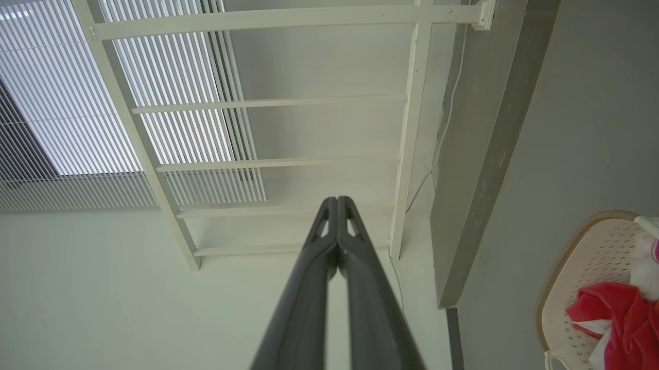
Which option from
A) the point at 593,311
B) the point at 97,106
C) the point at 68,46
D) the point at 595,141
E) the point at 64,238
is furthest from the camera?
the point at 64,238

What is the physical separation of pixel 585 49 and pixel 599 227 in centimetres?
34.8

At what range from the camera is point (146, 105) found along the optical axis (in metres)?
0.81

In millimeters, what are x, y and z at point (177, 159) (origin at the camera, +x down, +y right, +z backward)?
(-90, -553, -919)

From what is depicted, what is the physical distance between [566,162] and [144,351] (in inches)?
60.01

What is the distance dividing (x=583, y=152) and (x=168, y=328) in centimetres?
144.4

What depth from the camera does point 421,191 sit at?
43.33 inches

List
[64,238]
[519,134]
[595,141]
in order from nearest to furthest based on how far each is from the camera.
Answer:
[595,141] → [519,134] → [64,238]

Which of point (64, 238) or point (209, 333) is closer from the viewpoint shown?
point (209, 333)

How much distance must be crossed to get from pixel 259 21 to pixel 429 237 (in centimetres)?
99.3

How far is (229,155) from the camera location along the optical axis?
3.014 ft

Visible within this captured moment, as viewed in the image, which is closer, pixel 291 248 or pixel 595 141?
pixel 595 141

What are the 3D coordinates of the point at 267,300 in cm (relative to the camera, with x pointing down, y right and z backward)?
(48.9, -25.1, -104.5)

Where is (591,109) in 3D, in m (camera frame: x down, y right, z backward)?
(-0.137, 0.487, -0.445)

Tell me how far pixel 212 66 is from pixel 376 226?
83.7 cm

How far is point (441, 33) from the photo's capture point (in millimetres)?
830

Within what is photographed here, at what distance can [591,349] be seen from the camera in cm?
38.5

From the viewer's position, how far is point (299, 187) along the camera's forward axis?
1133mm

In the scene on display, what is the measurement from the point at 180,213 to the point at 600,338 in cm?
119.8

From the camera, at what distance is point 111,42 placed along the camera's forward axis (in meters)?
0.64

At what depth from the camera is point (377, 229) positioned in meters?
1.07

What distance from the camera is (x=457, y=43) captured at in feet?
2.59

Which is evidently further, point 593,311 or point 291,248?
point 291,248
